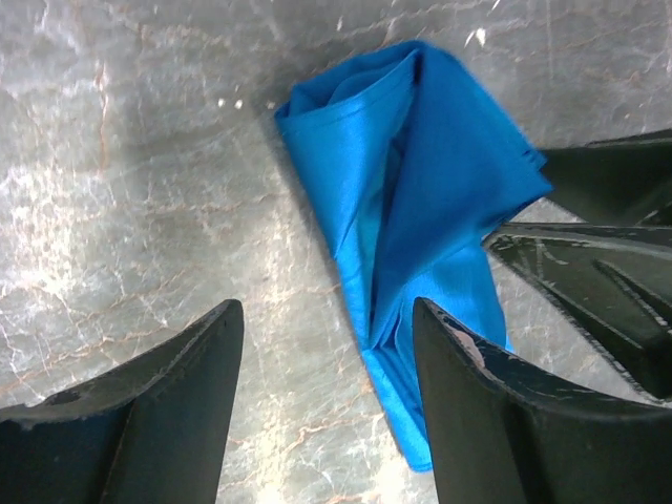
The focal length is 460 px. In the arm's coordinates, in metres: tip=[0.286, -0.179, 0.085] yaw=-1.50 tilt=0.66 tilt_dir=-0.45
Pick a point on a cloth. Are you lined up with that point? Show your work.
Cloth: at (418, 163)
Going straight down, the gripper lands at: (268, 245)
Offset right in the picture ≈ 0.056 m
Offset up in the picture ≈ 0.040 m
Picture right, in the arm's axes = (cos(yaw), sin(yaw)) = (cos(-1.50), sin(-1.50)) = (0.071, -0.997)
Picture up, in the arm's axes = (-sin(yaw), cos(yaw)) = (0.997, 0.071)
Move = offset right · picture right + offset up · picture up = 0.056 · (0.071, -0.997) + 0.040 · (0.997, 0.071) = (0.044, -0.053) m
Target = tip + move = (0.286, -0.179) + (0.044, -0.053) = (0.330, -0.232) m
Length of the move = √(0.044² + (-0.053)²) = 0.069 m
Lined up (within 0.02 m)? 0.069 ≥ 0.02, so no
